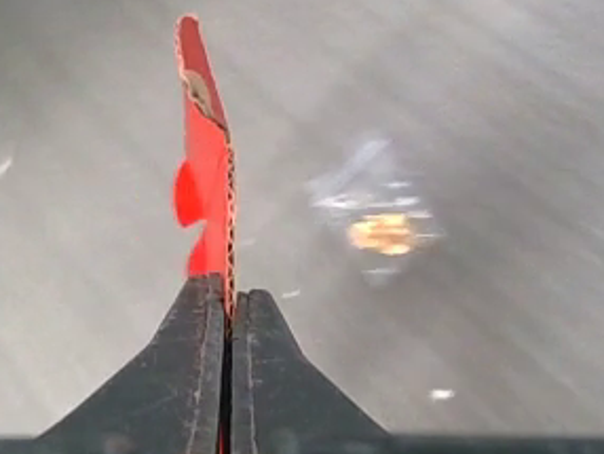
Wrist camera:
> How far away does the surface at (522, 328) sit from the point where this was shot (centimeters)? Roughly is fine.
Looks like 34 centimeters.
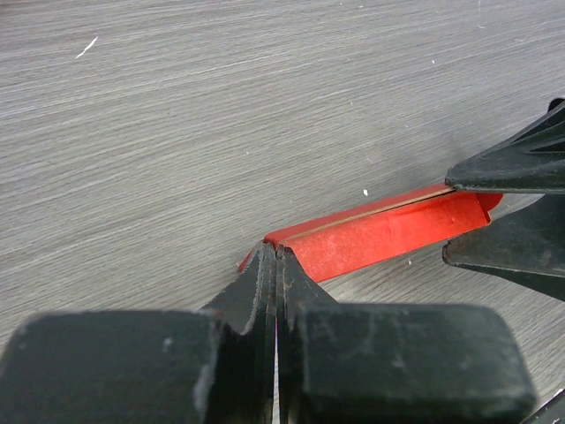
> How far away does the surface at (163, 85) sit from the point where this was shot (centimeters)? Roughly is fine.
Looks like 26 centimeters.
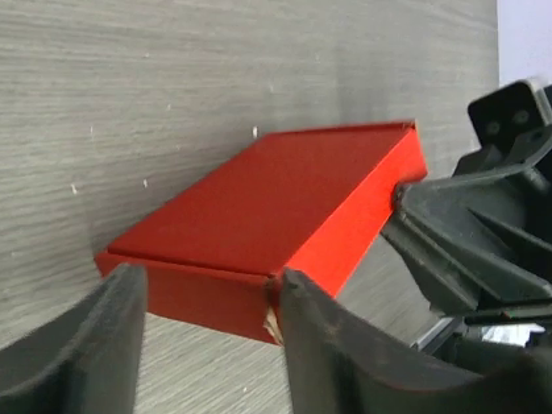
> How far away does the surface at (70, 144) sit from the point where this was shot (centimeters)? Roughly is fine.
Looks like 18 centimeters.
